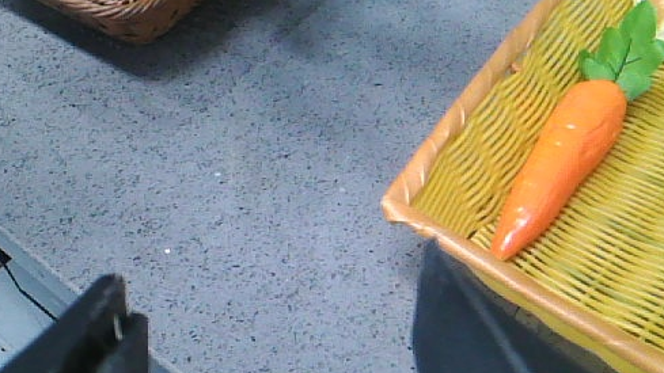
Is the gripper currently left of the yellow woven basket seen at 611,276? True or false?
Answer:
True
Is the gripper to the right or left of the toy carrot in the image?
Answer:
Left
From the toy carrot, which vertical direction in the image leads to the yellow woven basket seen at 611,276? Say up or down.
Answer:
Down
